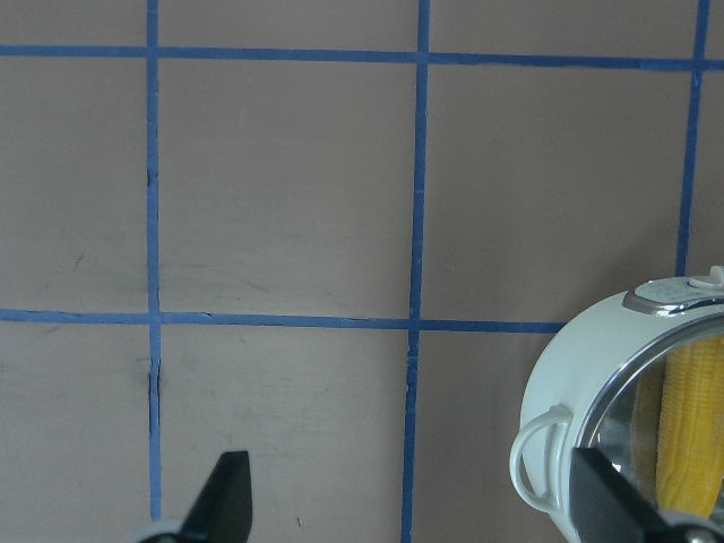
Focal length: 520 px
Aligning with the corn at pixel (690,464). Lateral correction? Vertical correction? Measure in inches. Right: 9.3 inches / down: 4.5 inches.
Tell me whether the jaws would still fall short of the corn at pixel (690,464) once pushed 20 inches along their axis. No.
